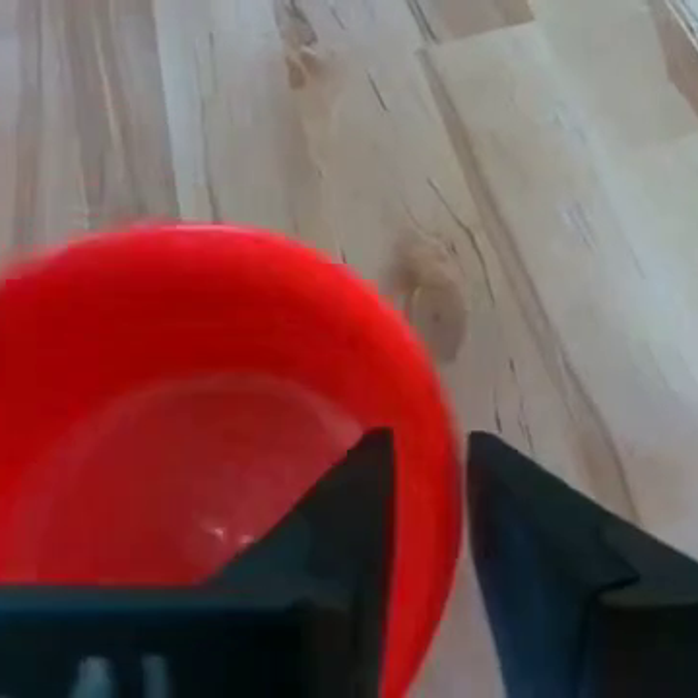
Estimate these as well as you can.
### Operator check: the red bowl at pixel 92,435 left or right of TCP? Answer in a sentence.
To reach the red bowl at pixel 92,435, the hand has to go left.

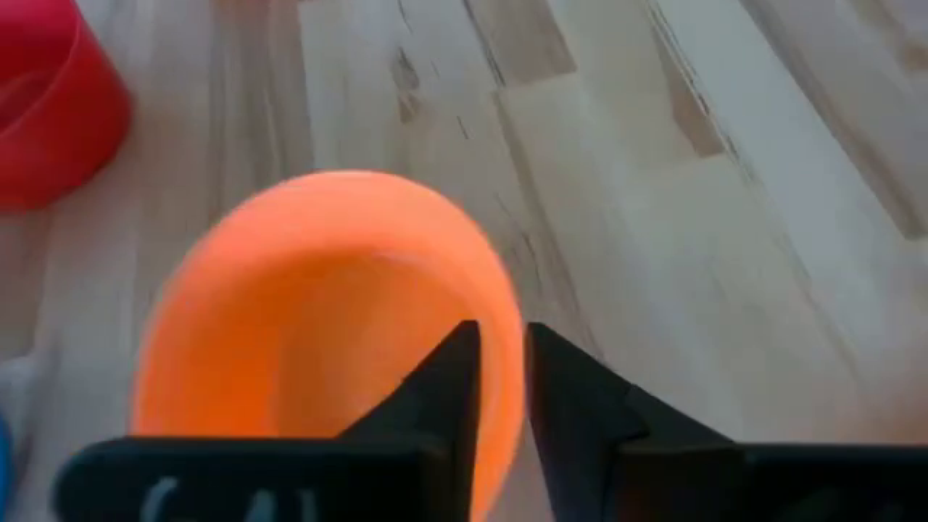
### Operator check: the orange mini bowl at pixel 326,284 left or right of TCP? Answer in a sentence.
To reach the orange mini bowl at pixel 326,284, the hand has to go left.

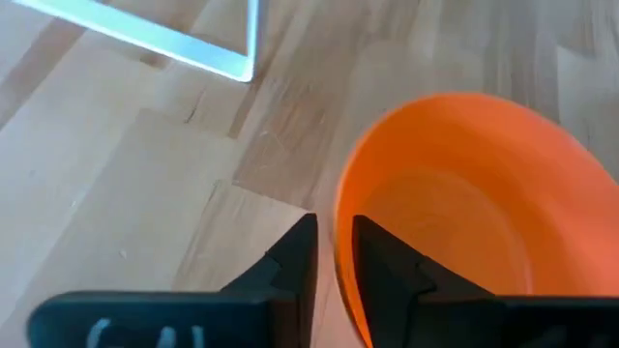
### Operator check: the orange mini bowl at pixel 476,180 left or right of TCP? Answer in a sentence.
To reach the orange mini bowl at pixel 476,180, the hand has to go right.

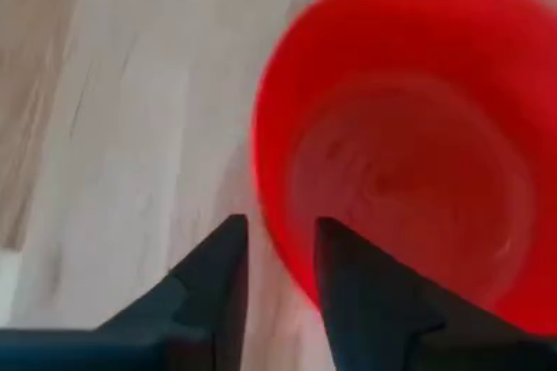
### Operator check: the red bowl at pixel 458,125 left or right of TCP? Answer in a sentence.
To reach the red bowl at pixel 458,125, the hand has to go right.

